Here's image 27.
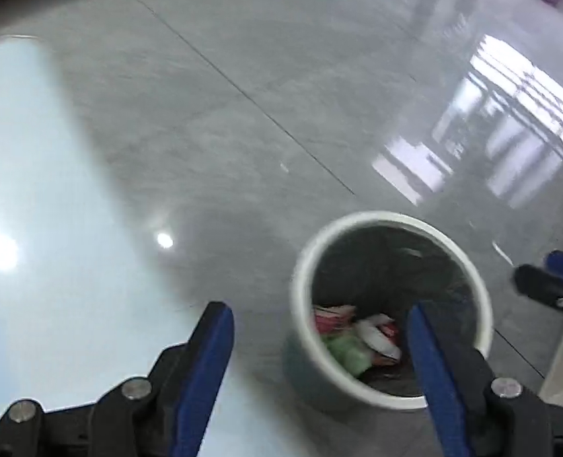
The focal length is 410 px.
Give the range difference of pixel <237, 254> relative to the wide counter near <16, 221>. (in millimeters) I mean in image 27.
About 535 millimeters
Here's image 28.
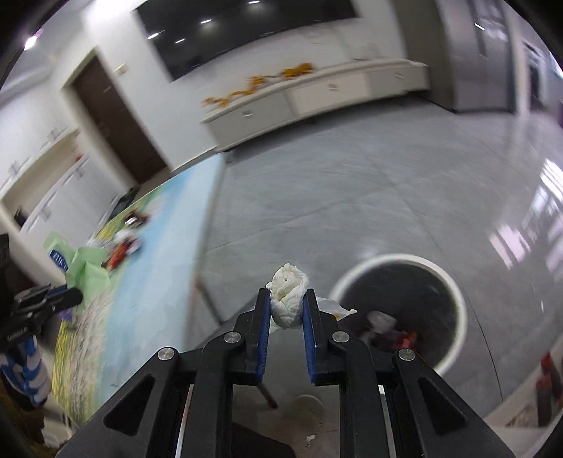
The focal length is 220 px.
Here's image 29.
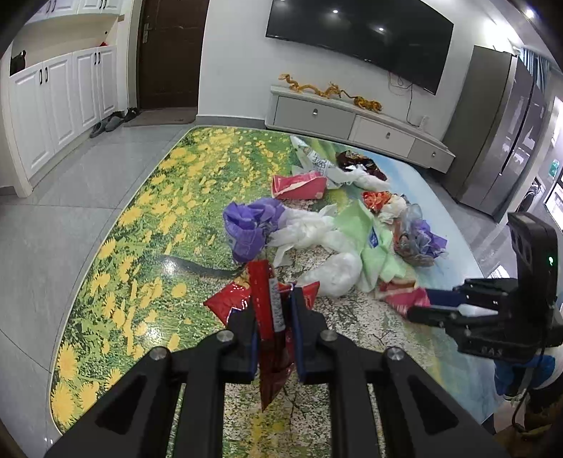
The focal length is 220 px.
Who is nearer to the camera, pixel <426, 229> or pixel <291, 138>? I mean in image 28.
Pixel <426, 229>
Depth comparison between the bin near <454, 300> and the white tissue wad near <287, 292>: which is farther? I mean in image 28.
The bin
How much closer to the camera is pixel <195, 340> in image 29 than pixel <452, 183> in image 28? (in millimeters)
574 millimeters
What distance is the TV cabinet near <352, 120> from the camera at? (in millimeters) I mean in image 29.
About 1445 millimeters
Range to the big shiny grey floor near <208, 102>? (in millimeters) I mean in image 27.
About 944 millimeters
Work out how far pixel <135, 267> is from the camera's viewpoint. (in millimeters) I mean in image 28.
About 293 millimeters
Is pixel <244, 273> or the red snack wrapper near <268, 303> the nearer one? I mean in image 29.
The red snack wrapper near <268, 303>
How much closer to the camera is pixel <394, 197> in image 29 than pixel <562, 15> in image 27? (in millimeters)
2006 millimeters
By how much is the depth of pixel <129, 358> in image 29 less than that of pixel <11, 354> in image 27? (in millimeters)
42 millimeters
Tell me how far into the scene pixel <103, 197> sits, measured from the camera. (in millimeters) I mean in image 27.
About 222 millimeters
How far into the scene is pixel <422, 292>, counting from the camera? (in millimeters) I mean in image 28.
About 367 millimeters
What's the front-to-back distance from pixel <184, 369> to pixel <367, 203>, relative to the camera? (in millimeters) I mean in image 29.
About 259 millimeters
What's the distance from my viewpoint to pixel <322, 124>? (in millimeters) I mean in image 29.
About 1472 millimeters
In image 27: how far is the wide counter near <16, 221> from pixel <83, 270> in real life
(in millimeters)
About 56 millimeters
